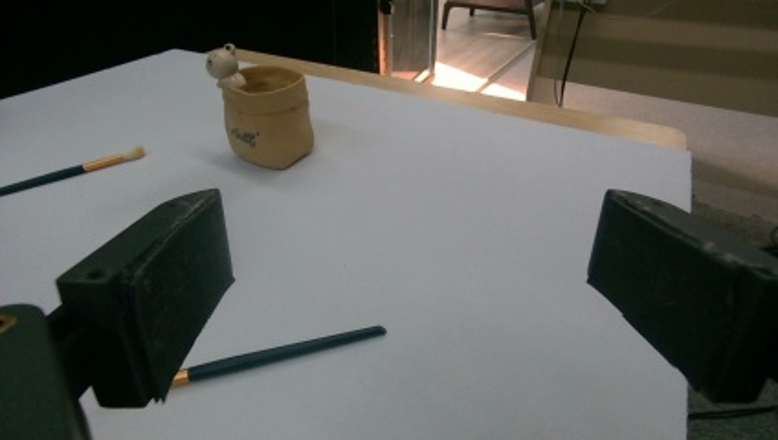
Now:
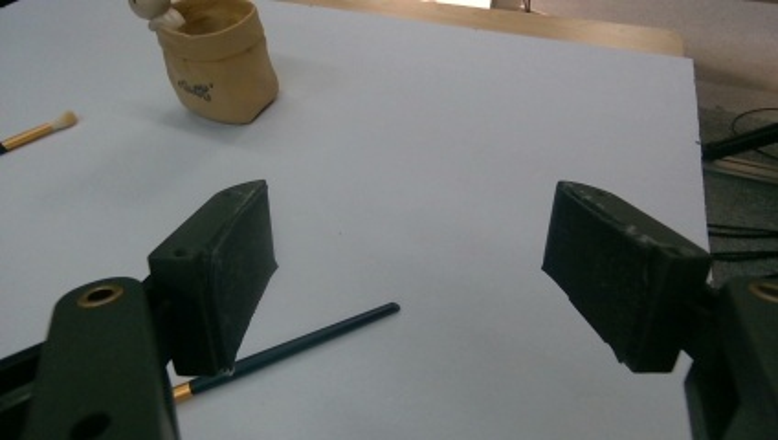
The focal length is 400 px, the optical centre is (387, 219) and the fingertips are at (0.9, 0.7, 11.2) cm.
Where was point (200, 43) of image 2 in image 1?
[255, 99]
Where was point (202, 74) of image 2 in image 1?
[252, 124]
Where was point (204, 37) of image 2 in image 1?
[258, 95]
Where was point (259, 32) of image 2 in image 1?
[304, 95]
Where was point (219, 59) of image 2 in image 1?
[267, 113]
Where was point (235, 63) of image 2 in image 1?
[280, 117]
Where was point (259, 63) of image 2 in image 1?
[300, 120]
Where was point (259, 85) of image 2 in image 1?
[298, 137]
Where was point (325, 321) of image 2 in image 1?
[311, 334]
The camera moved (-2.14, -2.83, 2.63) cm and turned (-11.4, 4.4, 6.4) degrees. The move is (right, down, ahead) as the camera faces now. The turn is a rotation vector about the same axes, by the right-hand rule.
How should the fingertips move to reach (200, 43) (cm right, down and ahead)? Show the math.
In image 1: (255, 99)
Lens distortion: small
With the camera's turn undone = (255, 99) rotated by (11.4, -4.4, -6.4) degrees = (188, 20)
Disparity in y = 20 - 43 = -23 px
Pixels from centre = 20 - 219 = -199 px
Depth = (focal length * move down - pixels from centre * move ahead) / disparity = (400 * (-2.83) - (-199) * 2.63) / (-23) = (-1132 - (-523.37)) / (-23) = -608.63 / (-23) = 26.5 cm
Right of the camera: about -12.5 cm
Down from the camera: about -11.8 cm
From the fingertips = (right, down, depth) - fingertips = (-12.5, -11.8, 26.5) - (0.9, 0.7, 11.2) = (-13.4, -12.5, 15.3) cm
Would closing now pinch that exact spot? no
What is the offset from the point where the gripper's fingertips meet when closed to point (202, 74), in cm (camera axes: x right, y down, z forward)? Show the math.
In image 1: (252, 124)
Lens distortion: small
With the camera's turn undone = (252, 124) rotated by (11.4, -4.4, -6.4) degrees = (190, 50)
Disparity in y = 50 - 74 = -24 px
Pixels from centre = 50 - 219 = -169 px
Depth = (focal length * move down - pixels from centre * move ahead) / disparity = (400 * (-2.83) - (-169) * 2.63) / (-24) = (-1132 - (-444.47)) / (-24) = -687.53 / (-24) = 28.6 cm
Right of the camera: about -13.3 cm
Down from the camera: about -10.5 cm
From the fingertips = (right, down, depth) - fingertips = (-13.3, -10.5, 28.6) - (0.9, 0.7, 11.2) = (-14.2, -11.2, 17.4) cm
Would closing now pinch that exact spot? no
